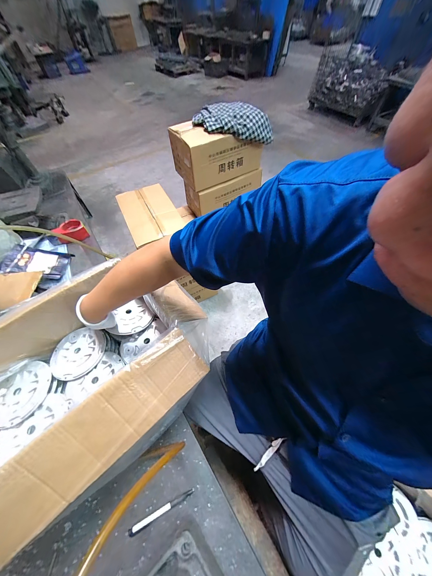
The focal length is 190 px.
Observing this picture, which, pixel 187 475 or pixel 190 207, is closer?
pixel 187 475

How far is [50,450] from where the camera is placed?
314mm

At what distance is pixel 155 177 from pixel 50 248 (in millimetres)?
1861

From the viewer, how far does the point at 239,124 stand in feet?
2.839

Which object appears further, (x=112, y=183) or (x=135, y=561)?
(x=112, y=183)

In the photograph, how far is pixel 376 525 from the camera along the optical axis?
0.361m

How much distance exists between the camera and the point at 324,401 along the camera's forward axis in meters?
0.271

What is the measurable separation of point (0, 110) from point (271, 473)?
207.9cm

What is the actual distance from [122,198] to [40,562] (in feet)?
3.988

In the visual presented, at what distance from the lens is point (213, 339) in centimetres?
128.1

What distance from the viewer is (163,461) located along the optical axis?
0.957 ft

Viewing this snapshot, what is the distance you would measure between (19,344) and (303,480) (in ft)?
2.318

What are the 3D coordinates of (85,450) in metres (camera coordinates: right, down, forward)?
(-0.221, 0.277, 0.330)

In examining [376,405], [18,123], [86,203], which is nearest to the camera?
[376,405]

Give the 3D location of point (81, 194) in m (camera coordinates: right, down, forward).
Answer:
(-1.475, -1.027, 2.127)

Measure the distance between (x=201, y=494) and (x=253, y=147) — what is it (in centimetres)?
130.8

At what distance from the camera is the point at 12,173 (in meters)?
1.309

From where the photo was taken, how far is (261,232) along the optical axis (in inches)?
8.39

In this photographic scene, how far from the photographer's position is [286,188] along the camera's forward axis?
19.4cm

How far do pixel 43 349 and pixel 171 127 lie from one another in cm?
101.1

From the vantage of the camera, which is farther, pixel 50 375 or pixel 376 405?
pixel 50 375

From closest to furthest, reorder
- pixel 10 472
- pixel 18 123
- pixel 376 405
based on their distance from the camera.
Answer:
1. pixel 376 405
2. pixel 10 472
3. pixel 18 123

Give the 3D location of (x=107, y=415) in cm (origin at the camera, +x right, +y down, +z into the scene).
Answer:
(-19.3, 22.7, 34.5)
